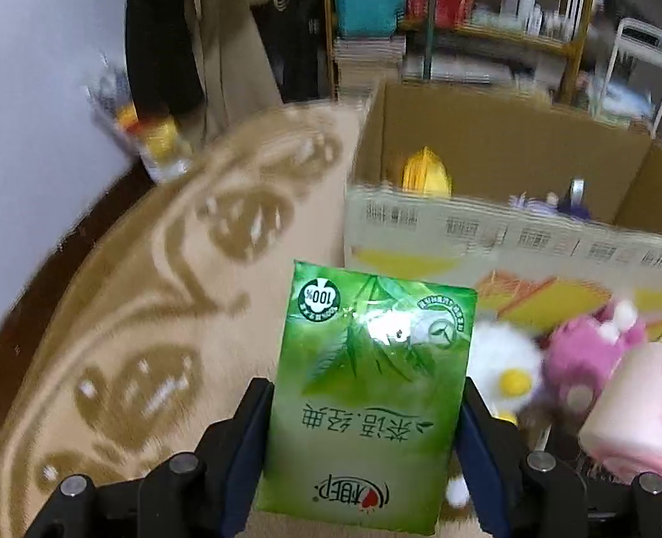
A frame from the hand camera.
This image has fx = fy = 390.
Tell me the distance between point (x=460, y=443) and the box near (x=526, y=239). Report lengths in centimetres.
=> 12.0 cm or so.
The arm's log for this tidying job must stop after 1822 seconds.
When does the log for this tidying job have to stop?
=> It must stop after 1822 seconds.
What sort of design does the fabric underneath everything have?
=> It has darker brown rounded shapes and curving lines on a beige background.
Given the green tissue pack near (x=370, y=398) and the box near (x=526, y=239), return the one closer to the camera.
=> It looks like the green tissue pack is nearer.
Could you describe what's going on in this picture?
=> A black gripper is holding a green pack upside down above a beige and brown fabric surface. An open cardboard box with a few things in it stands behind, with soft toys and a pale pink cylinder in front of it. Hanging clothes and cluttered shelves are in the background.
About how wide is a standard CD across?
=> A standard CD is about 12 centimetres across.
point (x=301, y=450) further than 15 cm from cam
=> no
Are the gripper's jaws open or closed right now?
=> Partly closed, gripping a green pack
Tell me the distance between the rug near (x=113, y=379) and the green tissue pack near (x=370, y=398). Report lengths in centimetres.
=> They're about 24.4 cm apart.
